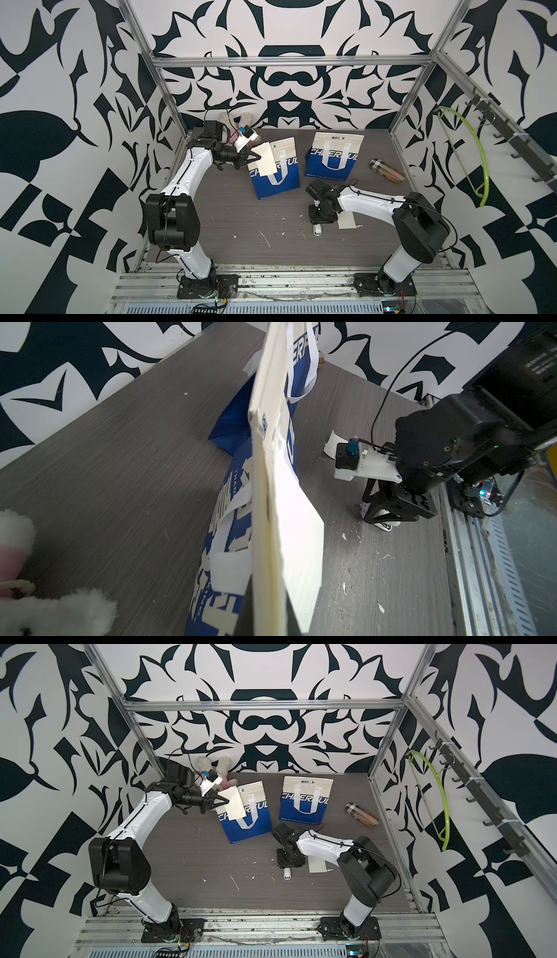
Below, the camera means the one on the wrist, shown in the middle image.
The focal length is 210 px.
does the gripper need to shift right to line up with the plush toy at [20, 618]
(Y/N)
N
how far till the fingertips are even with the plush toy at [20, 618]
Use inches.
1.6
